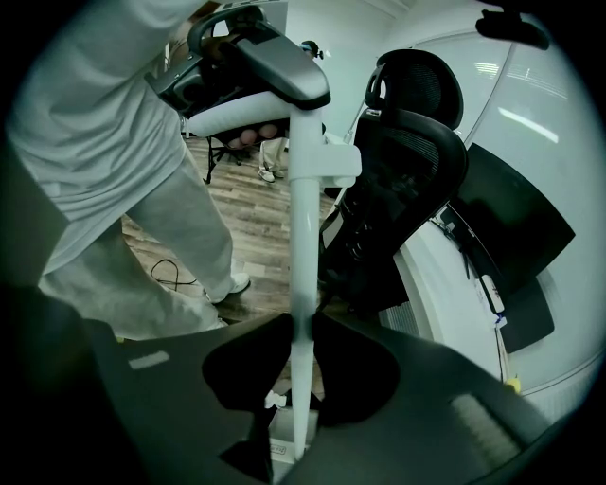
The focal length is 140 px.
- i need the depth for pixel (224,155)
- 1.962 meters
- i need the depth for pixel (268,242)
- 1.192 meters
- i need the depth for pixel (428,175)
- 0.195 meters
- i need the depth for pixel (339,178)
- 0.088 meters
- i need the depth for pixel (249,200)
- 1.449 meters
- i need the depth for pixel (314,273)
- 0.097 meters
